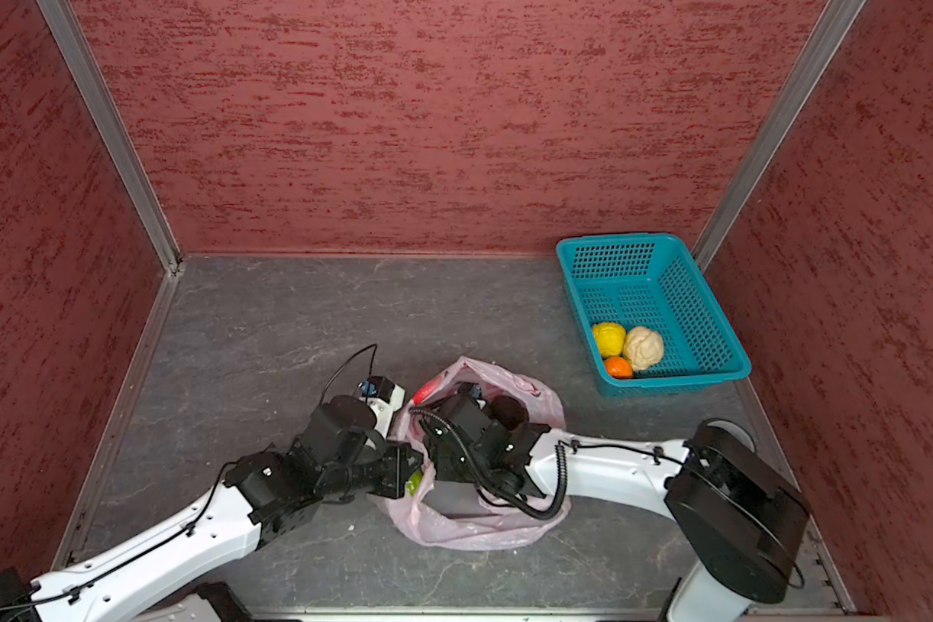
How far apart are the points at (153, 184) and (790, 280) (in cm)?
123.3
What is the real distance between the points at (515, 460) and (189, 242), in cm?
93.5
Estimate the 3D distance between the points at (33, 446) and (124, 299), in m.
0.348
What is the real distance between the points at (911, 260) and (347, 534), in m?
0.888
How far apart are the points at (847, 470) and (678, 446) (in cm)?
55.1
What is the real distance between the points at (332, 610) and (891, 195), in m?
0.997
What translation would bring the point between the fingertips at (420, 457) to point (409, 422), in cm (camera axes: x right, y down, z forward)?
-1.5, -5.8, -4.3
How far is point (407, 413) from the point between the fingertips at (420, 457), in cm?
8.9
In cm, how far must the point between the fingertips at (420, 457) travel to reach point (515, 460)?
17.7
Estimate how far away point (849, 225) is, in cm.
86.3
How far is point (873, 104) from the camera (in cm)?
81.8
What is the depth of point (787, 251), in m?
1.003
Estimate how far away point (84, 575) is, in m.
0.447
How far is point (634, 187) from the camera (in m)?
1.127
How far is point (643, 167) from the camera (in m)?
1.101
